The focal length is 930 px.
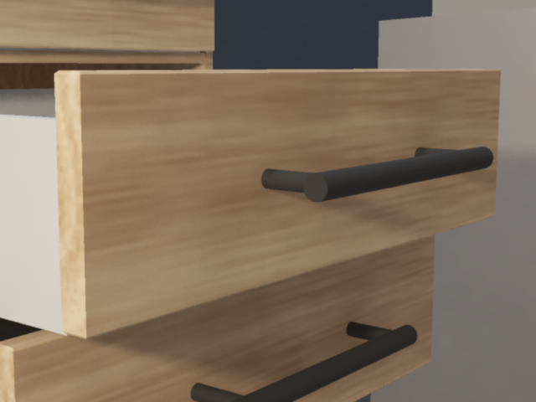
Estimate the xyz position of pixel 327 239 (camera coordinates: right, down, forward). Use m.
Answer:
(0.026, 0.017, 0.405)

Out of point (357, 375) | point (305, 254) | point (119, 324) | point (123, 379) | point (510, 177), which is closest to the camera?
point (119, 324)

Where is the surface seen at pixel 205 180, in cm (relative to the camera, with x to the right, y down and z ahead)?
(-2.3, -0.7, 33.8)

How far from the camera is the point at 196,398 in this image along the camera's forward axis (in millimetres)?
400

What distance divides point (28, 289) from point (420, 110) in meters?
0.226

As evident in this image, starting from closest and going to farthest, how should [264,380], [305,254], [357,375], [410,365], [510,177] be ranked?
1. [305,254]
2. [264,380]
3. [357,375]
4. [410,365]
5. [510,177]

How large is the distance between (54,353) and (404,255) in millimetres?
257

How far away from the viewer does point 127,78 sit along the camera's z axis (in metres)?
0.303

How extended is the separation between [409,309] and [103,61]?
248 mm

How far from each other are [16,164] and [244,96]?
0.089m

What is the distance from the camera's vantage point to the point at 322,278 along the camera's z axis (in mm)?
475

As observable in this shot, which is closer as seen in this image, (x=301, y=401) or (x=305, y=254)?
(x=305, y=254)

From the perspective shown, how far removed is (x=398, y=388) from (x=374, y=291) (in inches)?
28.81

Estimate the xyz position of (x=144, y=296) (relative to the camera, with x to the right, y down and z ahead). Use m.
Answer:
(-0.042, 0.033, 0.318)

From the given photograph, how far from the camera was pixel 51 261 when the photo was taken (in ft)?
1.013

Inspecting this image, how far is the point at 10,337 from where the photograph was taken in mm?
610

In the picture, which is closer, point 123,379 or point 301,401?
point 123,379

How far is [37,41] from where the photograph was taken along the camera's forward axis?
538mm

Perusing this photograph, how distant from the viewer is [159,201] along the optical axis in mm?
320

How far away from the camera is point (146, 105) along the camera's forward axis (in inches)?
12.24

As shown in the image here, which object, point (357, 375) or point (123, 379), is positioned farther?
point (357, 375)

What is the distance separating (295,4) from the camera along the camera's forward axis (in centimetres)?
528.4

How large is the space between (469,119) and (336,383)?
0.160 m
